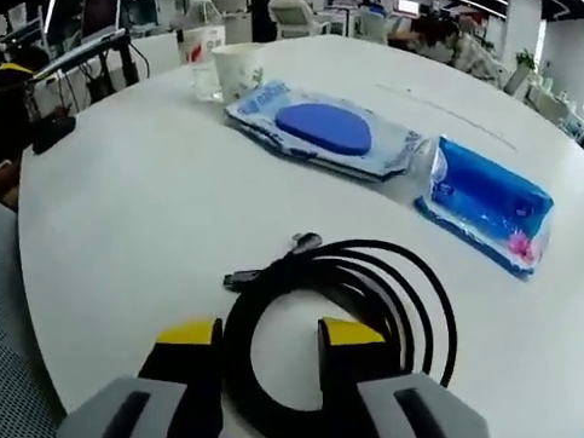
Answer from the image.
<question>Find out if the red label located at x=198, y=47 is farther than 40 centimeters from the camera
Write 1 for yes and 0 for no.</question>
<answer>0</answer>
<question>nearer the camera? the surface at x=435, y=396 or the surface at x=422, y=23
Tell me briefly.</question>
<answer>The surface at x=435, y=396 is the nearer one.</answer>
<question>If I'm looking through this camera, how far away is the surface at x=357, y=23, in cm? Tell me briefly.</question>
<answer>Looks like 273.6 centimeters.</answer>
